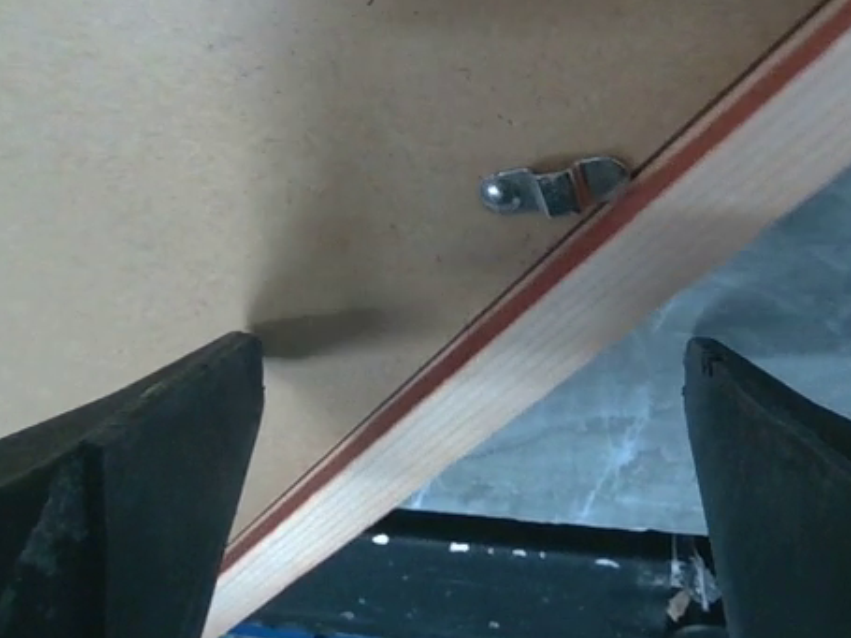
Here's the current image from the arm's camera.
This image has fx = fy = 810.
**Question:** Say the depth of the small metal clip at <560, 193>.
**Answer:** 12.9 centimeters

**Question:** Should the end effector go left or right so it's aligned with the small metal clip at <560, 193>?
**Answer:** right

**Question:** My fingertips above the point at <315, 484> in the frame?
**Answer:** yes

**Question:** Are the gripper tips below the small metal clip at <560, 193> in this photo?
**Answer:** yes

